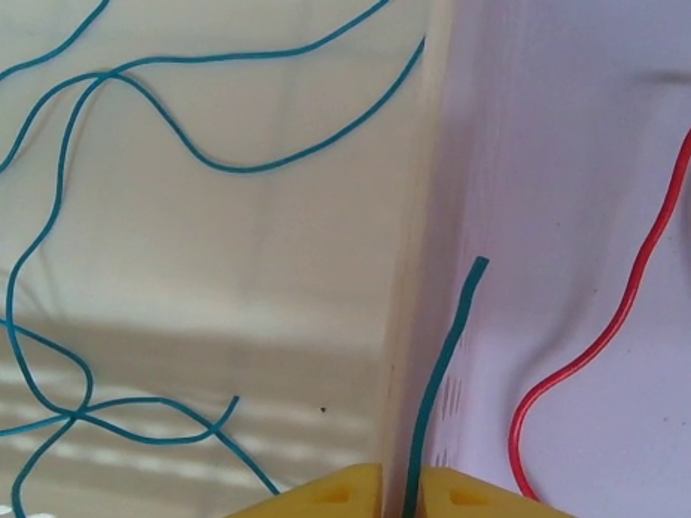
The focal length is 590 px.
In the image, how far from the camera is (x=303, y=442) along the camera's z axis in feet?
0.61

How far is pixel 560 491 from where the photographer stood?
6.42 inches

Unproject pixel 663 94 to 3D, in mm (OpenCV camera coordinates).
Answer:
(100, -52, 178)

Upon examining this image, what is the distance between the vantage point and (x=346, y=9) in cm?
21.1

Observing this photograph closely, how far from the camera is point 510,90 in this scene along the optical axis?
0.611 ft

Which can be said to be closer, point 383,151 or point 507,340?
point 507,340

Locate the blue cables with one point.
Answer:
[216, 165]

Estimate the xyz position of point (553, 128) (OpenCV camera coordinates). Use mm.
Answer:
(66, -42, 184)

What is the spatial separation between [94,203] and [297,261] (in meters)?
0.08

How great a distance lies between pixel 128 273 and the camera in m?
0.21

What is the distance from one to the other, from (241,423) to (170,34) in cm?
14.4

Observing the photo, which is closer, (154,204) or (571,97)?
(571,97)

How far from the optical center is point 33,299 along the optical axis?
21.8 cm

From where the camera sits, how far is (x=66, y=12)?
0.24 m

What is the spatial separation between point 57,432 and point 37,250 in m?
0.07

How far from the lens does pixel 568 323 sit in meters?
0.17

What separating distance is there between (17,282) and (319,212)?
0.12 m

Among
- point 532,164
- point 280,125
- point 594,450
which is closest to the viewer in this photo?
point 594,450
